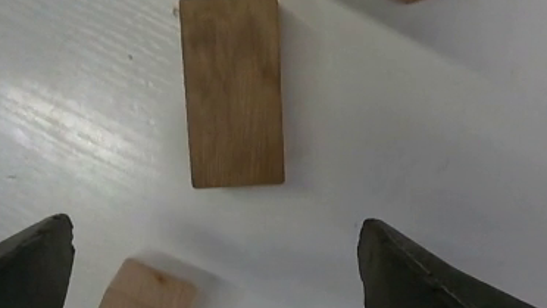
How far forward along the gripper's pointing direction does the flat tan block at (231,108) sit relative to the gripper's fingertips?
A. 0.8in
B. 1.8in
B
